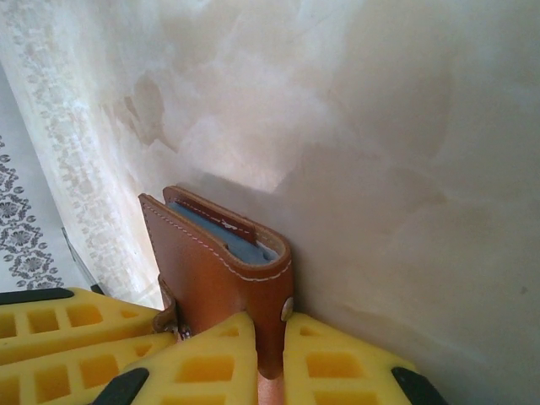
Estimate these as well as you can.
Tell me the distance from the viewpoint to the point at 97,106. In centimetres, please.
18.0 centimeters

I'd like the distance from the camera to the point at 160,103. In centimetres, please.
11.8 centimeters

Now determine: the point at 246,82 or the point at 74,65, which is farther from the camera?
the point at 74,65

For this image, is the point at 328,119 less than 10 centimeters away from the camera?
yep

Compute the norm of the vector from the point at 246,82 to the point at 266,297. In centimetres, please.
5.1 centimeters

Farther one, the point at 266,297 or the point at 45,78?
the point at 45,78

